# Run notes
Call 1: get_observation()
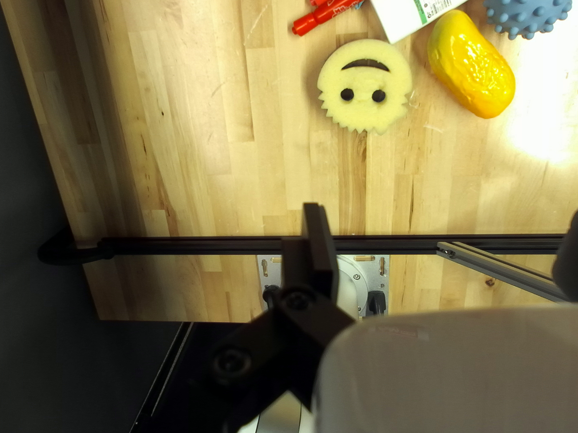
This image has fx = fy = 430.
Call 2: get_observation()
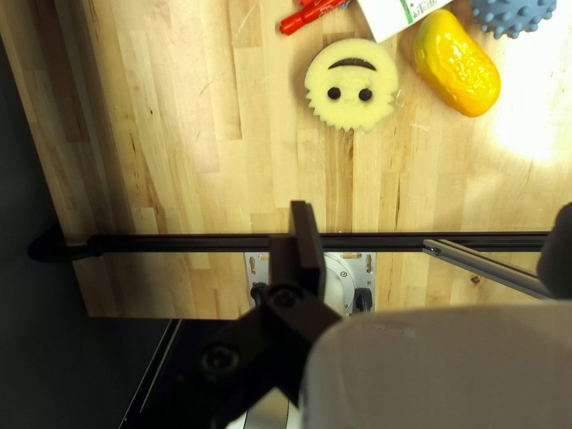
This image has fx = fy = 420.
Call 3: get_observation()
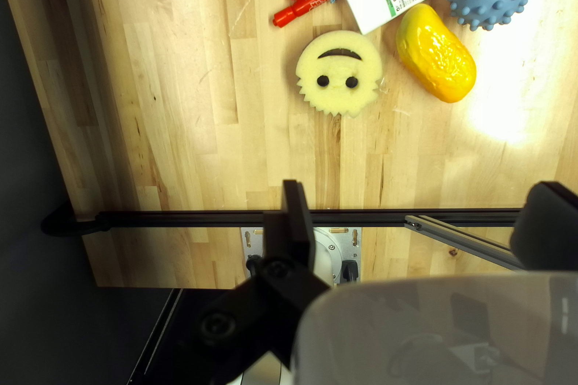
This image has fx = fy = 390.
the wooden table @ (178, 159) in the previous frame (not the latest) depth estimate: 57.5cm
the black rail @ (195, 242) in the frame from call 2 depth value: 61.4cm
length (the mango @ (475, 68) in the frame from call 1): 11.4cm
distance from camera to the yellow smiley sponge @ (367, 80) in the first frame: 46.7cm
